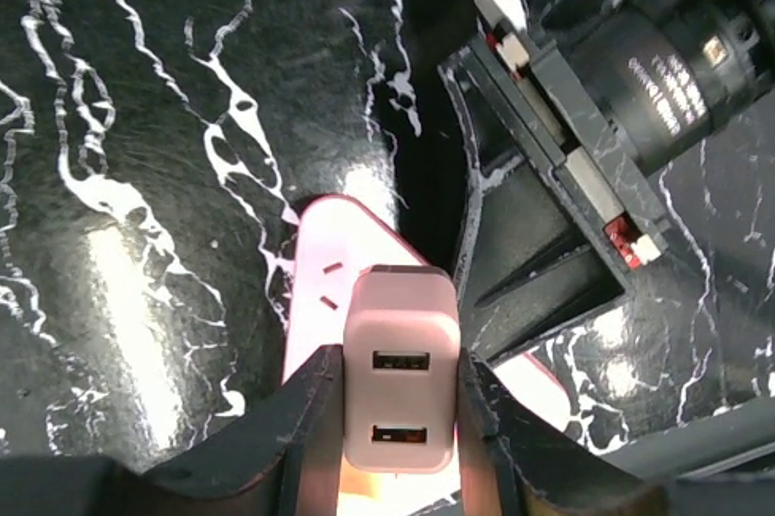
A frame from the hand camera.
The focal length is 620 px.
If this image were a map with north pointing up, which of the brighter pink socket seen at x=326, y=270 or the pale pink plug seen at x=399, y=391 would lie further north?
Answer:
The brighter pink socket
With +z pointing forward from the camera, does the pale pink plug seen at x=399, y=391 have the lesser z coordinate compared with the brighter pink socket seen at x=326, y=270?
Answer:
Yes
If you crop this photo from the bottom edge upward, is the brighter pink socket seen at x=326, y=270 the last of the two to be cut away, compared with the pale pink plug seen at x=399, y=391?
Answer:
Yes
